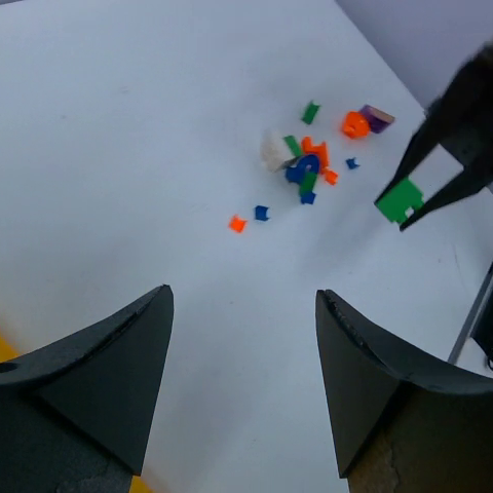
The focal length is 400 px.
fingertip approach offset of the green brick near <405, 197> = 154 millimeters.
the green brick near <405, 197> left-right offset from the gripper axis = Right by 120 millimeters.
